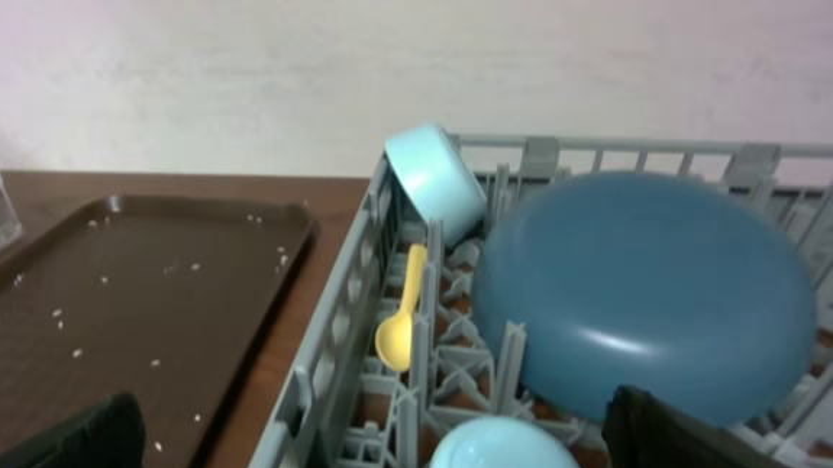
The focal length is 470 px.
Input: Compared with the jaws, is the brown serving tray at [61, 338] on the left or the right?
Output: To reach the brown serving tray at [61, 338], the hand has to go left.
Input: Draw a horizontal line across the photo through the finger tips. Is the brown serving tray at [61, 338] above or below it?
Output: In the photo, the brown serving tray at [61, 338] is above the finger tips.
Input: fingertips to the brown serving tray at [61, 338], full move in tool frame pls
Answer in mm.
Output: The TCP reaches the brown serving tray at [61, 338] after a tool-frame translation of 262 mm left, 157 mm down and 262 mm forward.
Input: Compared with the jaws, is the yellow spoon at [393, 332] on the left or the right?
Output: To reach the yellow spoon at [393, 332], the hand has to go right.
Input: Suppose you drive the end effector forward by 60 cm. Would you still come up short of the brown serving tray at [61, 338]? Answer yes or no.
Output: no
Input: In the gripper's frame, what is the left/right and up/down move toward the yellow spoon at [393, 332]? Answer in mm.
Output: The in-plane displacement from the gripper axis to the yellow spoon at [393, 332] amounts to 19 mm right and 121 mm down.
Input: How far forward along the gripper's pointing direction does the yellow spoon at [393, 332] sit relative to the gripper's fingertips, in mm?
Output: To be level with the yellow spoon at [393, 332], the gripper must still advance 220 mm.
